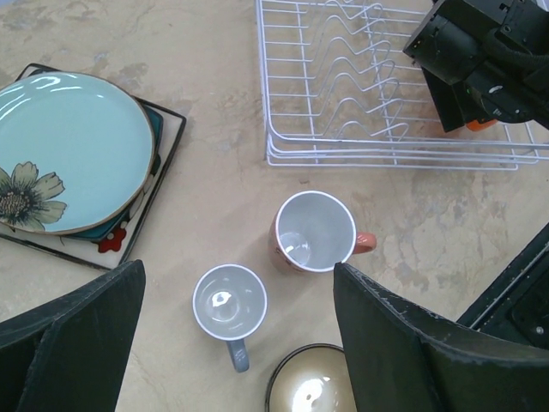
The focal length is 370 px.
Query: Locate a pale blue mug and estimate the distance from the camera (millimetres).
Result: 230,300, 391 millimeters
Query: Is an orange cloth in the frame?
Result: No
